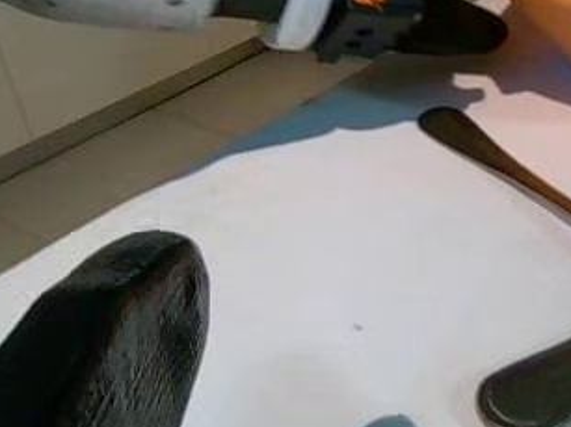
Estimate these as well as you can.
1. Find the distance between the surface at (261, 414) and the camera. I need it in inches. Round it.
In camera coordinates, the surface at (261, 414) has a depth of 7 in.
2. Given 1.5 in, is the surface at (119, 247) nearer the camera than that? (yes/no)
No
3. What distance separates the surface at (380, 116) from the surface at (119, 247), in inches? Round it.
Between the surface at (380, 116) and the surface at (119, 247), the distance is 9 in.
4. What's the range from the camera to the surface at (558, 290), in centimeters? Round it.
The camera is separated from the surface at (558, 290) by 20 cm.
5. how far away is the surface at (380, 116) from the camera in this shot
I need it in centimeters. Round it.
In this image, the depth of the surface at (380, 116) is roughly 30 cm.
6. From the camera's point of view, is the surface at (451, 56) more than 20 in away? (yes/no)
No
